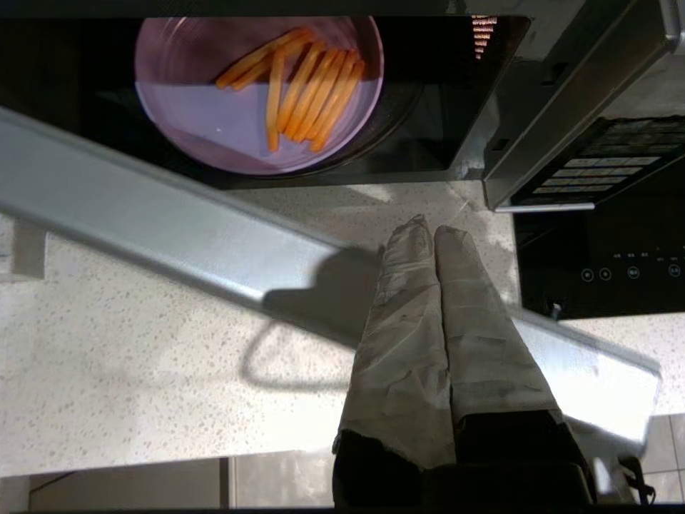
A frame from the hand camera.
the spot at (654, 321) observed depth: 0.44 m.
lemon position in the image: No lemon in view.
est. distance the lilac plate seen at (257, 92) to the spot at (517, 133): 0.22 m.
